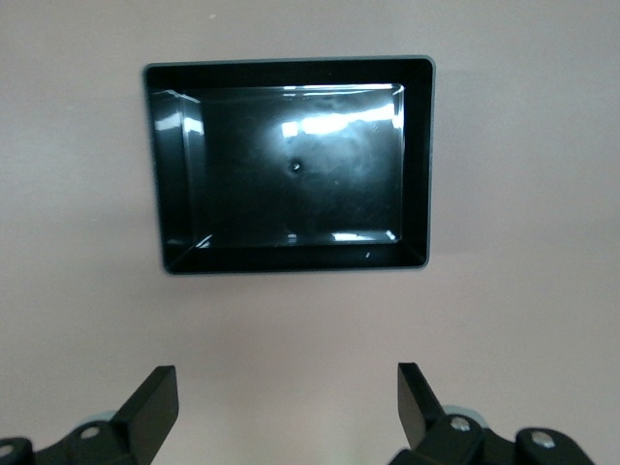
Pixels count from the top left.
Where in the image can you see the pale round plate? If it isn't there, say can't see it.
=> can't see it
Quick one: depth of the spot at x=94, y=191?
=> 53.3 cm
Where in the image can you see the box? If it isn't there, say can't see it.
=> x=418, y=165
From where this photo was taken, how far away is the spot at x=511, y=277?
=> 55.5 cm
